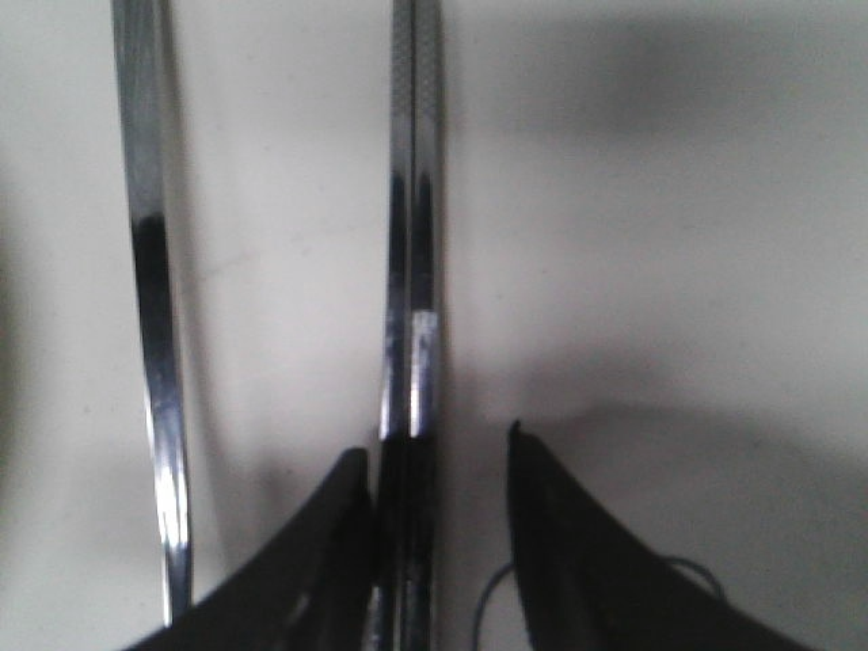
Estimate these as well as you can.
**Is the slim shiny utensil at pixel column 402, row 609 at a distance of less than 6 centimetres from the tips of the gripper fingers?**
Yes.

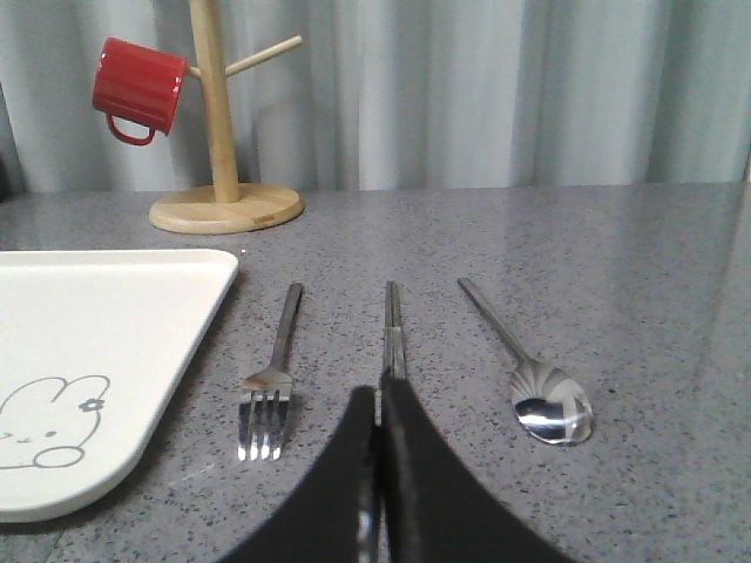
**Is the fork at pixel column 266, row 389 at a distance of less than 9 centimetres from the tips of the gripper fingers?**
No.

